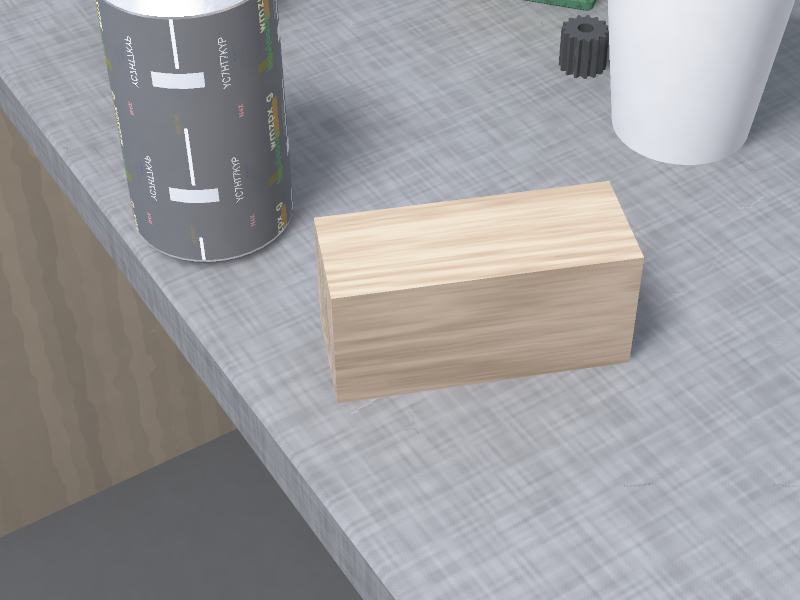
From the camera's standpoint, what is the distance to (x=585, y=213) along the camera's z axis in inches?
20.60

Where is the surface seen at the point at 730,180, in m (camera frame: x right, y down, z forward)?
(0.141, -0.051, 0.619)

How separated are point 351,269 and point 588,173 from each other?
16.2 cm

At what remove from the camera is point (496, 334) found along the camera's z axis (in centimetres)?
51.9

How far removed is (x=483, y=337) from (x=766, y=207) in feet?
0.53

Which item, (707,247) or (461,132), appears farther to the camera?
(461,132)

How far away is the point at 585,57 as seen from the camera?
26.25 inches

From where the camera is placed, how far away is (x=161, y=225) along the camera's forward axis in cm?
57.2

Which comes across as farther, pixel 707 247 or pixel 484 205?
pixel 707 247

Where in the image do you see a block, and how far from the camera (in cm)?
[476,290], 50.2 cm

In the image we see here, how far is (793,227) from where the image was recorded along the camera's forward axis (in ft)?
1.96

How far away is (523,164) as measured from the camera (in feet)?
2.06

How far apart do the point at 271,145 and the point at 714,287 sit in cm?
18.2

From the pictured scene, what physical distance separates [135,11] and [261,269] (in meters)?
0.12

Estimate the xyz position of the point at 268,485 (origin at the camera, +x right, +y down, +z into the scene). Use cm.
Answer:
(-15.2, 21.4, 167.0)

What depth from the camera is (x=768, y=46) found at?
58.9 centimetres

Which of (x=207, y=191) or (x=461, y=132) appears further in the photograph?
(x=461, y=132)

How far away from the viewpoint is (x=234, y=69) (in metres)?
0.52
